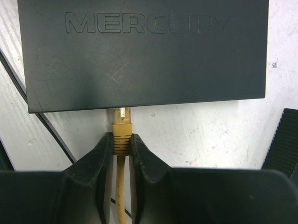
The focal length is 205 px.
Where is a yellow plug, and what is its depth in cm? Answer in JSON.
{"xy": [121, 131], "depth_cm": 13.4}
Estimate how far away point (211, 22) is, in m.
0.128
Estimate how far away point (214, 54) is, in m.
0.131
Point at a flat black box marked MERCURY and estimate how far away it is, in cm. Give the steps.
Location: (144, 52)
Endpoints: (23, 56), (266, 56)
Span in the image = 266 - 23 = 243 px
True span: about 15.4 cm
Depth = focal length * true span / span in the image = 205 * 15.4 / 243 = 13.0 cm
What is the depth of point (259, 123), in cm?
17.5
